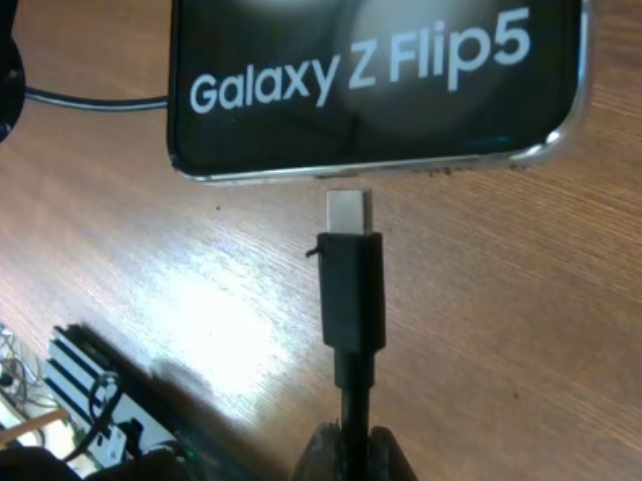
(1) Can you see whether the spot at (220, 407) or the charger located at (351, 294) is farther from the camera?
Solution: The spot at (220, 407), I'd say.
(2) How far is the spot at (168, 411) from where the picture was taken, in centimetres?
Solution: The depth is 41.3 cm.
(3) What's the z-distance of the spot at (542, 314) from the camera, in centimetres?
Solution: Maybe 26.8 cm.
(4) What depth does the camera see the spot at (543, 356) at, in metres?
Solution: It's roughly 0.267 m from the lens.
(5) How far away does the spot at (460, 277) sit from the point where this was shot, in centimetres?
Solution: That's 29.5 cm.
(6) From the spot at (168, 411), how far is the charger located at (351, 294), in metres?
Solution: About 0.369 m apart.
